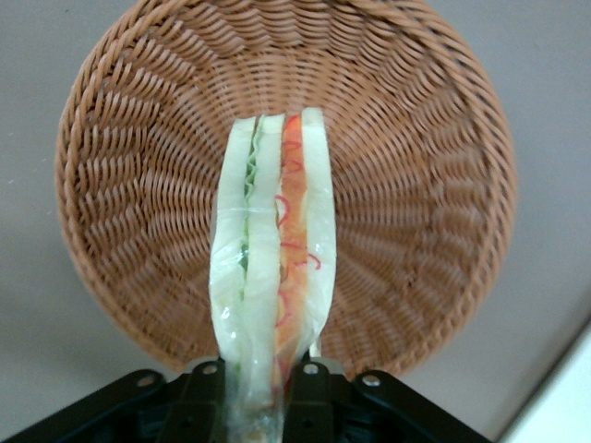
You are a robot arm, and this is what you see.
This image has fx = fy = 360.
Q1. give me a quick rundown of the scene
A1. A round brown wicker basket sits on a plain grey surface, seen from above. A black gripper reaches in from the bottom edge with a sandwich in clear wrap between its jaws, held over the basket.

Q2. What distance is the sandwich near [273, 259] from the camera at in mm? Answer in a sentence.
A2. The z-distance from the camera to the sandwich near [273, 259] is 129 mm.

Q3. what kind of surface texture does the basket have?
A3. It has a woven, wicker-like texture with a braided-looking rim.

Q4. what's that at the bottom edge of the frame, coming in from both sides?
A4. Those are the black jaws of the gripper.

Q5. Depth ordering question: the spot at [306, 285] in front of the spot at [56, 409] relative to the camera?
A5. Yes

